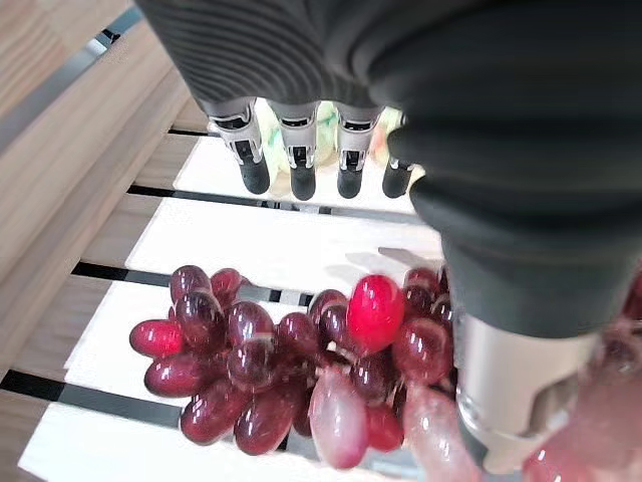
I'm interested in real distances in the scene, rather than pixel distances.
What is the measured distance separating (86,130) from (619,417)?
0.337 metres

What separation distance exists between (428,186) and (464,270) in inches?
0.75

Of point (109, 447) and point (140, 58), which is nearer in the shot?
point (109, 447)

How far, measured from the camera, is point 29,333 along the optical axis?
0.194m

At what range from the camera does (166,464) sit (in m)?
0.154

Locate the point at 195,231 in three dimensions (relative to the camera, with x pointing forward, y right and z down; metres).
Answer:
(0.237, -0.100, -0.022)

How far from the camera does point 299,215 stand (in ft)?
0.780

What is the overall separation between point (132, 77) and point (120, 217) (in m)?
0.123

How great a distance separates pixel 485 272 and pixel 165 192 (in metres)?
0.266

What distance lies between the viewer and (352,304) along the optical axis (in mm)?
132

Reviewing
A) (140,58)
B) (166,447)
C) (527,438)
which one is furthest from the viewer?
(140,58)

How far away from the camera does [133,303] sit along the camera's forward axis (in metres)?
0.208

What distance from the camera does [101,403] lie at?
0.574 feet

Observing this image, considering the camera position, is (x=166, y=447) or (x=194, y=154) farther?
(x=194, y=154)

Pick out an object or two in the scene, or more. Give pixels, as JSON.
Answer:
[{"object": "red grapes", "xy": [291, 373]}]

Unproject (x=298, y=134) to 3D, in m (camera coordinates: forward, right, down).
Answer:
(0.134, -0.013, -0.054)

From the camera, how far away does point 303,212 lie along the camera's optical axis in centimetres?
23.9

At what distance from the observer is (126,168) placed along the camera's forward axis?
0.853ft
